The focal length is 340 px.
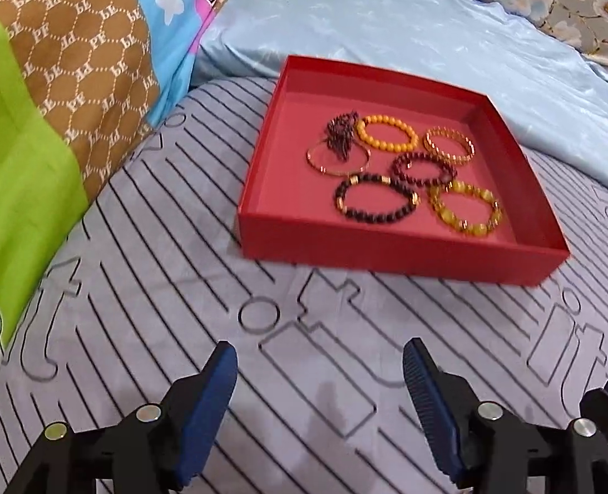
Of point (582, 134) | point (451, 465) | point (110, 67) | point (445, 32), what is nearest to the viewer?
point (451, 465)

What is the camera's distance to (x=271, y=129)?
284 mm

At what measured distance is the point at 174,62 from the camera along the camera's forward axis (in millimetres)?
338

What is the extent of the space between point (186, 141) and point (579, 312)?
0.397 m

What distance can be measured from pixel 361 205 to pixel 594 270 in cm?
25.8

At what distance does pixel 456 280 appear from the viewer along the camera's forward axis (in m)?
0.235

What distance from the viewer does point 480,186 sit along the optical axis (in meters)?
0.306

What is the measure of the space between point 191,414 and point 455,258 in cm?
19.1

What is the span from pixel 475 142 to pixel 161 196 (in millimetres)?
339

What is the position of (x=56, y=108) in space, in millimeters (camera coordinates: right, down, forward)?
(-202, -113, 208)

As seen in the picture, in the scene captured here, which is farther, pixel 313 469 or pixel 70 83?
pixel 70 83

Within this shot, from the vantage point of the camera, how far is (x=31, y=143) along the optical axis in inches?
7.62

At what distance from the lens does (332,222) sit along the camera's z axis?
0.637ft

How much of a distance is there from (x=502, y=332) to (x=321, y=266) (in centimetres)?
14.1

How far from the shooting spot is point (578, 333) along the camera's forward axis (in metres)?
0.215

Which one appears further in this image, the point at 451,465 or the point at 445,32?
the point at 445,32

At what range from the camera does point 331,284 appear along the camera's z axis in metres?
0.228

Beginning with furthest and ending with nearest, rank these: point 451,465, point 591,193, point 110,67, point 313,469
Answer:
point 591,193
point 110,67
point 313,469
point 451,465

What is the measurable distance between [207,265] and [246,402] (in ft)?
0.315

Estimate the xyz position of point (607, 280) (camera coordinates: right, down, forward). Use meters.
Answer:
(0.315, 0.033, 0.251)

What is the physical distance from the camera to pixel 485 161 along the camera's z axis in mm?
332

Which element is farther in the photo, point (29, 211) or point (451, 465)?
point (29, 211)

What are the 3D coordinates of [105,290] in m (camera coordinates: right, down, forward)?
(-0.136, 0.029, 0.206)
